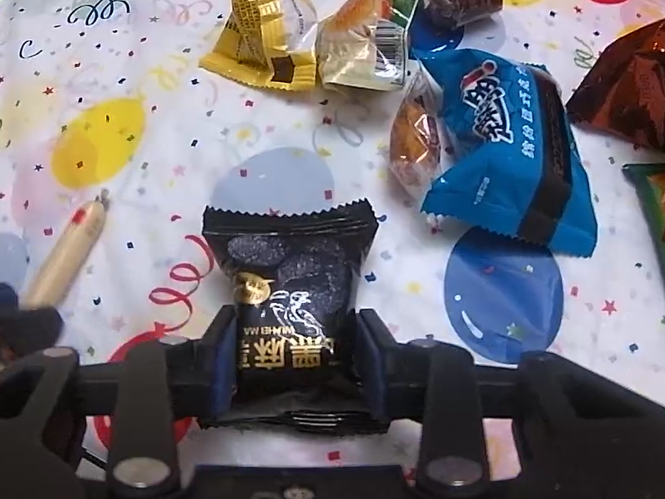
Query: Up or down in the image: which way must the black snack packet seen at (291, 279) move to reach the yellow packet seen at (258, 24)?
Result: up
Query: To get to the yellow packet seen at (258, 24) in this view, which way must the orange snack slide, left or right?
Result: left
Query: So the gripper opens to 3 cm. Is the orange snack too wide for it? Yes or no?
Result: no
Query: The orange snack is the goal: which vertical direction on screen gets the black snack packet seen at (291, 279) there?
Result: up
Query: quick one: does the blue packet seen at (510, 152) move right or left to get to the yellow packet seen at (258, 24)?
Result: left
Query: Versus the black snack packet seen at (291, 279), is the blue packet seen at (510, 152) further right or further left in the image?
Result: right
